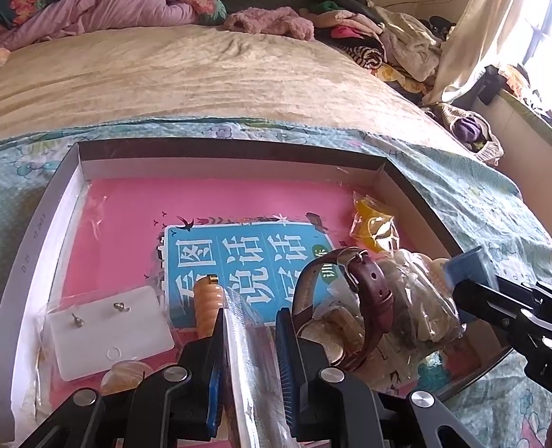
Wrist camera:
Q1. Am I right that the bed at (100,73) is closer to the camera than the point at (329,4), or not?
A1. yep

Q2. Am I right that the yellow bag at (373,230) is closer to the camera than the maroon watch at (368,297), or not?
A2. nope

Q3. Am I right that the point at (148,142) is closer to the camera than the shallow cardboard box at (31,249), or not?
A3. nope

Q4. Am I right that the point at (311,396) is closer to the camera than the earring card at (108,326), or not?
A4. yep

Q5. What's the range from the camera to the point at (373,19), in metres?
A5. 1.381 m

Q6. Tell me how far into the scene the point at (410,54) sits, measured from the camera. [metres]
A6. 1.357 m

